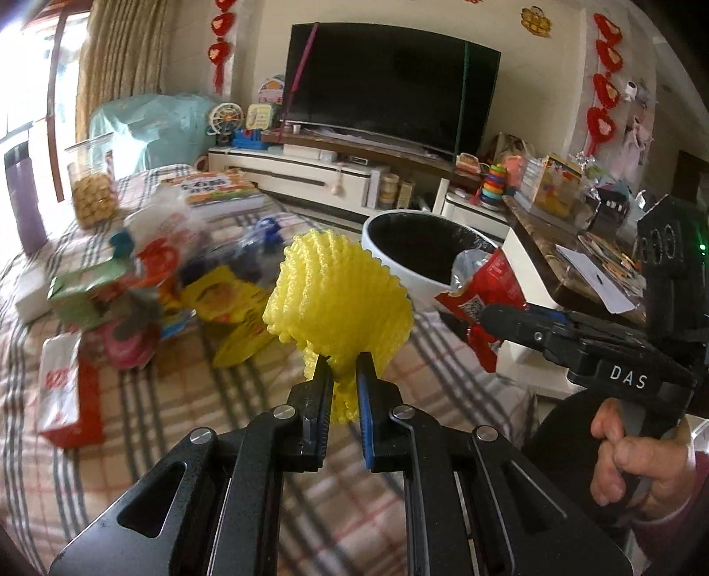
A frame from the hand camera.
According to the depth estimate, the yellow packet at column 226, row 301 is 172 millimeters from the camera.
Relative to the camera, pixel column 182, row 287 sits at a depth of 175 millimeters.
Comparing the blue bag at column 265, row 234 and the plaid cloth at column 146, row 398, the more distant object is the blue bag.
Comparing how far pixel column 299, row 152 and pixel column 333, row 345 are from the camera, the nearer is pixel column 333, row 345.
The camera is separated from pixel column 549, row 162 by 658 millimeters.
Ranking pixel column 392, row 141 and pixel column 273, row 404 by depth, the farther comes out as pixel column 392, row 141.
